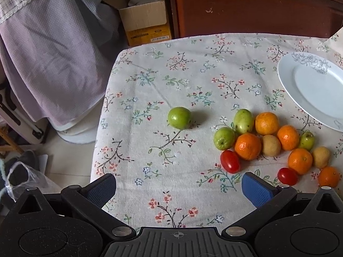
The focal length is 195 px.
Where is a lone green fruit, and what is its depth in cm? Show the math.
Location: (179, 117)
Edge pixels: (167, 114), (191, 121)
Span in pixels = √((191 − 167)² + (121 − 114)²) = 25 px
Real span ≈ 3.1 cm
Distance from the camera = focal length × real span / span in pixels = 195 × 3.1 / 25 = 24.2 cm
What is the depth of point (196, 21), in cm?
35.3
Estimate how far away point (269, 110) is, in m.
0.265
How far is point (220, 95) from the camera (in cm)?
29.2
